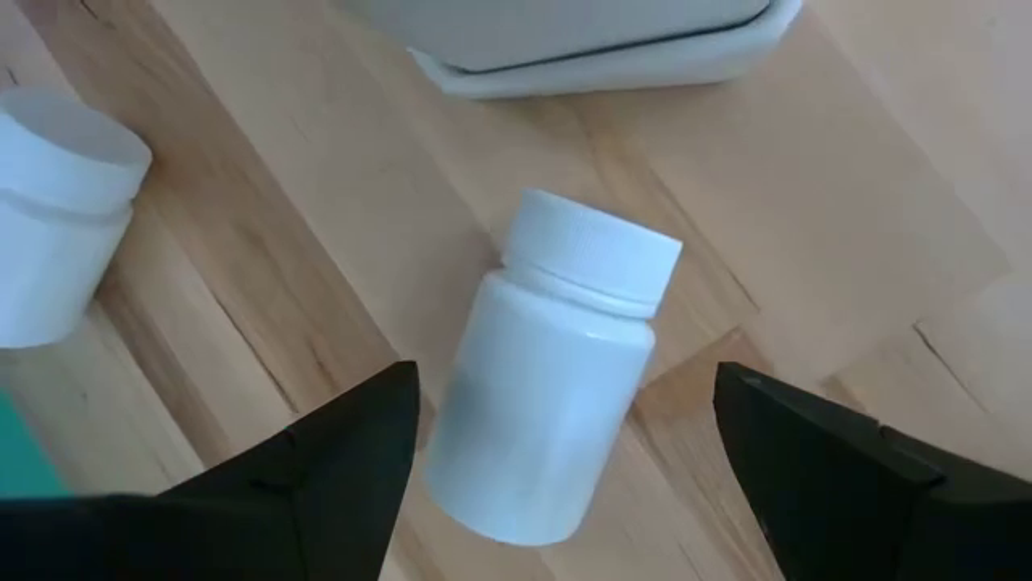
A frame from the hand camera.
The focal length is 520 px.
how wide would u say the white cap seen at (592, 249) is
around 1.4 cm
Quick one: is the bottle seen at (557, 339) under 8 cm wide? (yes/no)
yes
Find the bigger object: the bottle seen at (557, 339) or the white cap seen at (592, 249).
the bottle
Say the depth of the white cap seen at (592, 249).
around 9.5 cm
